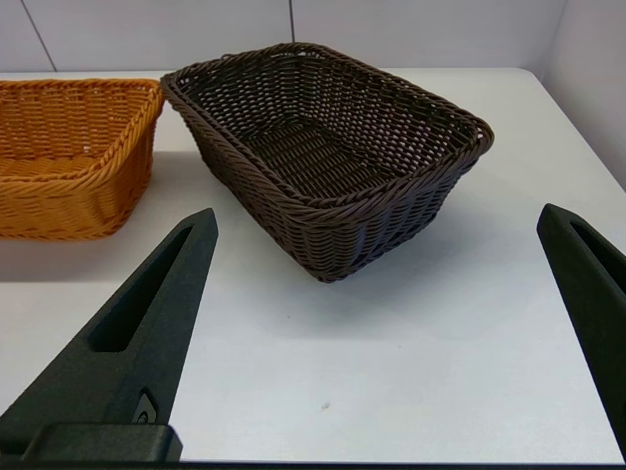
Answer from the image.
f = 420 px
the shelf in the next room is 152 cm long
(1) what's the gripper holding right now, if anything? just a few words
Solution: nothing, its jaws are open
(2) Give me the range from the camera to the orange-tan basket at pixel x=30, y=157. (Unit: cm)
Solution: ~50.1 cm
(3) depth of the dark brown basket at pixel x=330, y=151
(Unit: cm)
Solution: ~45.7 cm
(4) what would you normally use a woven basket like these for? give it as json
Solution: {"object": "woven basket", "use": "holding or storing small items"}
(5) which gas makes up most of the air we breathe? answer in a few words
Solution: nitrogen, about 78 percent
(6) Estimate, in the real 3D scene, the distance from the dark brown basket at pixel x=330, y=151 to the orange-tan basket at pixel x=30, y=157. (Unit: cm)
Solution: ~34.7 cm
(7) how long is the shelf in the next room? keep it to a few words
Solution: 152 cm
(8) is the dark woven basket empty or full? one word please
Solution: empty
